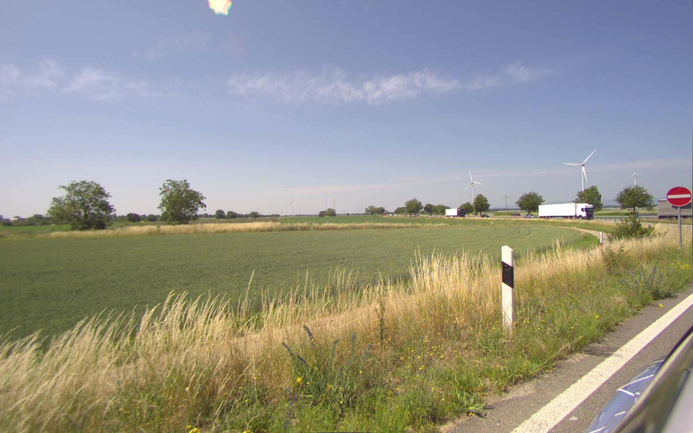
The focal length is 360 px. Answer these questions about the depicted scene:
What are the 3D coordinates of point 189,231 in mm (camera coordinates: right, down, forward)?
(-23825, 2922, 56043)

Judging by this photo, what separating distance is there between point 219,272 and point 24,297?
8.24 metres

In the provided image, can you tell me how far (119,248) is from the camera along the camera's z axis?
32695 millimetres

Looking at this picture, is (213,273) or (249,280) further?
(213,273)

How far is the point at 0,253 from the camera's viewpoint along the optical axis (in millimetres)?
31630

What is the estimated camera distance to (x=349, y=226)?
6229 centimetres

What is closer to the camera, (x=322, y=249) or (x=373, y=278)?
(x=373, y=278)

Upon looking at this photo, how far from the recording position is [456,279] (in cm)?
1915

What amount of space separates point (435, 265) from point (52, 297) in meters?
18.7

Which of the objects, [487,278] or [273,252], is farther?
[273,252]

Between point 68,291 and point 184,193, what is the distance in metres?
67.9

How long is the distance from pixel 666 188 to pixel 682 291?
357 inches

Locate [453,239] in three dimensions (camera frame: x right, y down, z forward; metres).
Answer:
(11.70, 2.70, 37.59)

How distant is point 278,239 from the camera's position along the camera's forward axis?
3956 centimetres

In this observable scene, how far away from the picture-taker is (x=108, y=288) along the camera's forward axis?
16.5 metres

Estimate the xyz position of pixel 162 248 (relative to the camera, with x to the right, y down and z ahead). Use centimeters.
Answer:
(-1640, 320, 3283)

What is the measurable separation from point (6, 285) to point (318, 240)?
24699 millimetres

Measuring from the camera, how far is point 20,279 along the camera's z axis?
19.1m

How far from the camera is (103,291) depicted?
1588cm

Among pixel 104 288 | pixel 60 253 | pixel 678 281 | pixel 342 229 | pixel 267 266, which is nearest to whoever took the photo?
pixel 678 281

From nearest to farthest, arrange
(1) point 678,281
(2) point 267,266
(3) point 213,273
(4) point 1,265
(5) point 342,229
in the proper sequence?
1. (1) point 678,281
2. (3) point 213,273
3. (2) point 267,266
4. (4) point 1,265
5. (5) point 342,229

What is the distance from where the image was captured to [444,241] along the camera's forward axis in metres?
35.2

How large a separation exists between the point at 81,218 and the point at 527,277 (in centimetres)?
9459
